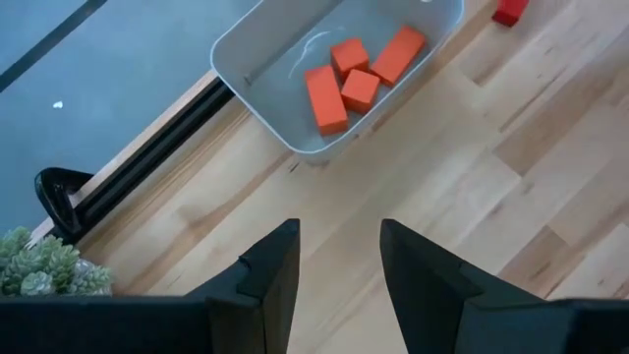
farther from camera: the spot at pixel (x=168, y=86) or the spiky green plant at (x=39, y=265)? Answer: The spot at pixel (x=168, y=86)
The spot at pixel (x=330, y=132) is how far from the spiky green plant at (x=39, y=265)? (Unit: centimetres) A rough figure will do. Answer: 27cm
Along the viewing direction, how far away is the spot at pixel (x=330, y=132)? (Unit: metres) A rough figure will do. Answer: 0.32m
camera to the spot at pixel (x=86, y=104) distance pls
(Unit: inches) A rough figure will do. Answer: 53in
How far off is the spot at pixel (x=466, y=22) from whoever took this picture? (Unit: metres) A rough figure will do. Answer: 0.34m
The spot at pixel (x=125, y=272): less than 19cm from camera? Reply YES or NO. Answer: NO
